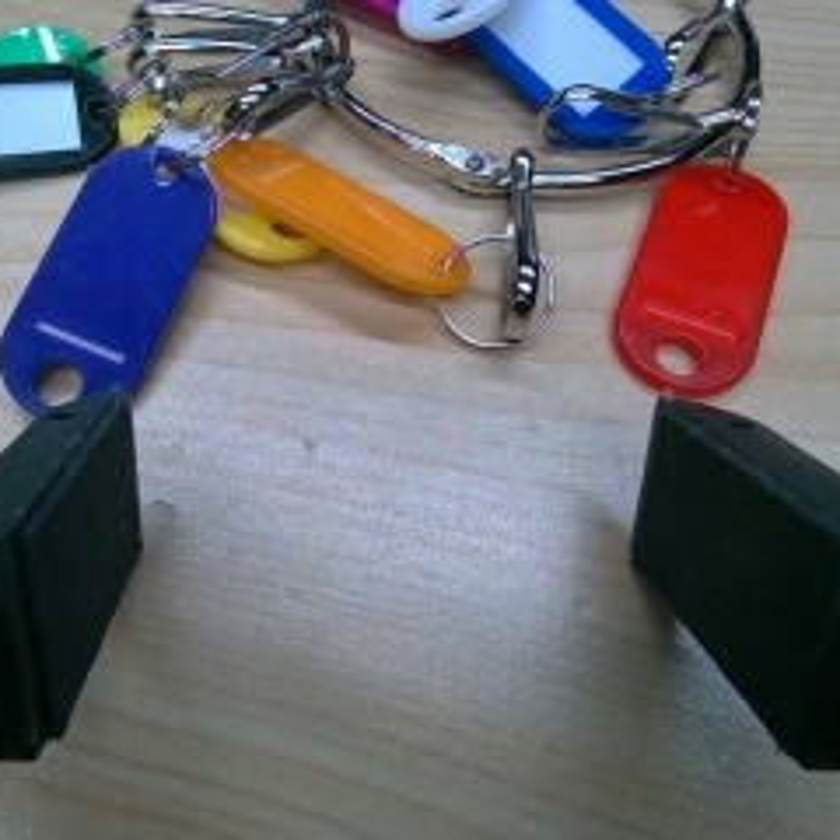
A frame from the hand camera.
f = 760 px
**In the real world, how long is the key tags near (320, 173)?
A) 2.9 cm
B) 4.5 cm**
B

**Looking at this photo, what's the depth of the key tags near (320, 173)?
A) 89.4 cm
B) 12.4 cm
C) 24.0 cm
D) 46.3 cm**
B

